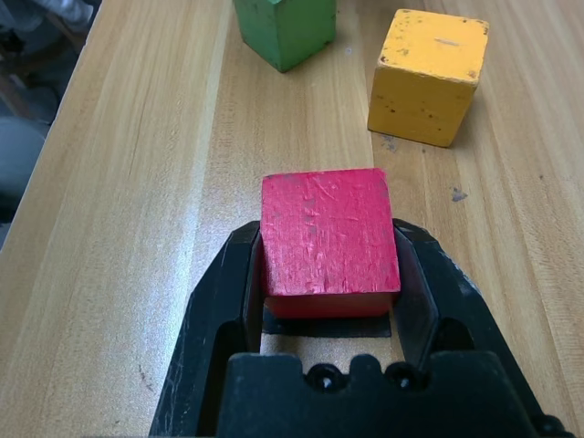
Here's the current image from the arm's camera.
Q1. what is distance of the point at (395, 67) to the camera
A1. The depth is 14.4cm.

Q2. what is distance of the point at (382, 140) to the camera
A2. The depth is 17.3cm.

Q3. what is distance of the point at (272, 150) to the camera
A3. The depth is 17.5cm.

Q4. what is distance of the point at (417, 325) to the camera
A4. The depth is 9.0cm.

